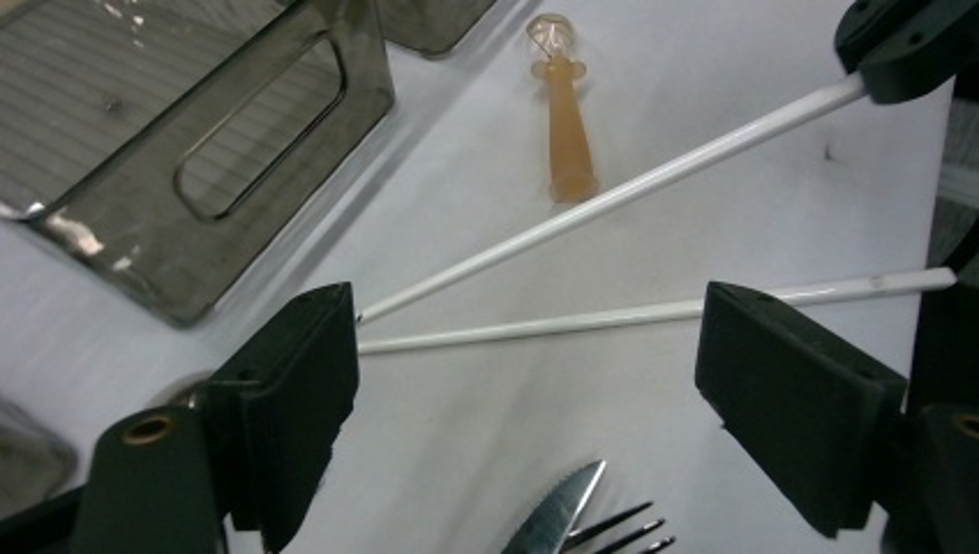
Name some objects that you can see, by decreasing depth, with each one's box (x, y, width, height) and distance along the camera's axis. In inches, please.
1. white rod: [358, 268, 598, 87]; 7.7 in
2. knife: [503, 459, 102, 95]; 6.1 in
3. transparent gray plastic bin: [0, 0, 395, 325]; 5.9 in

